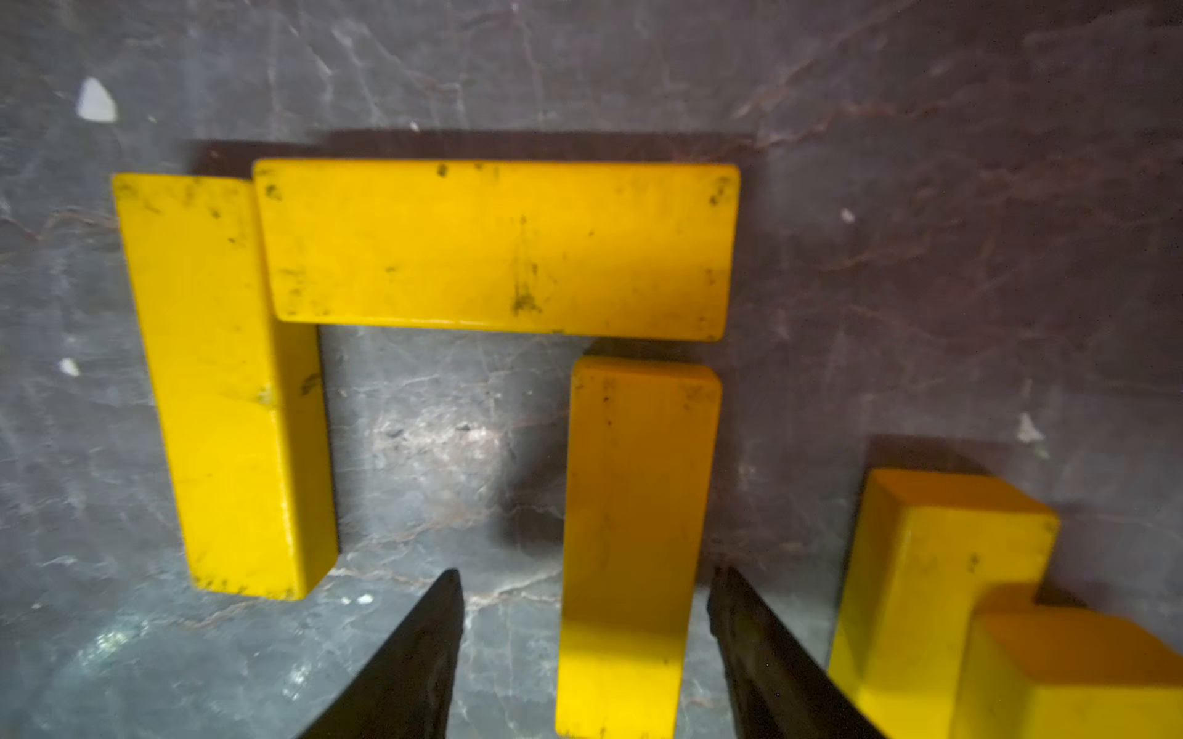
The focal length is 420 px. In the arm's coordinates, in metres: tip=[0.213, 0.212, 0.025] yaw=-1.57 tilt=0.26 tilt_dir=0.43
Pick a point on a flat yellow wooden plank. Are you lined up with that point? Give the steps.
Flat yellow wooden plank: at (634, 487)
Going straight down, the gripper lands at: (587, 598)
Error right in the picture ≈ 0.010 m
Error up in the picture ≈ 0.026 m
Picture right, in the arm's axes = (cos(yaw), sin(yaw)) = (cos(-1.57), sin(-1.57)) = (0.001, -1.000)
Picture up, in the arm's axes = (-sin(yaw), cos(yaw)) = (1.000, 0.001)
Move = error right × picture right + error up × picture up = 0.010 × (0.001, -1.000) + 0.026 × (1.000, 0.001) = (0.026, -0.010) m
New position = tip + move = (0.213, 0.212) + (0.026, -0.010) = (0.239, 0.202) m
Length of the move = √(0.026² + (-0.010)²) = 0.028 m
Lined up (within 0.02 m)? 0.028 ≥ 0.02, so no
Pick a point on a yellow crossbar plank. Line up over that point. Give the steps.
Yellow crossbar plank: at (498, 248)
Going straight down, the gripper lands at: (587, 598)
Error right in the picture ≈ -0.017 m
Error up in the picture ≈ 0.072 m
Picture right, in the arm's axes = (cos(yaw), sin(yaw)) = (cos(-1.57), sin(-1.57)) = (0.001, -1.000)
Picture up, in the arm's axes = (-sin(yaw), cos(yaw)) = (1.000, 0.001)
Move = error right × picture right + error up × picture up = -0.017 × (0.001, -1.000) + 0.072 × (1.000, 0.001) = (0.072, 0.017) m
New position = tip + move = (0.213, 0.212) + (0.072, 0.017) = (0.285, 0.229) m
Length of the move = √(0.072² + 0.017²) = 0.074 m
Lined up already (within 0.02 m)? 0.074 ≥ 0.02, so no
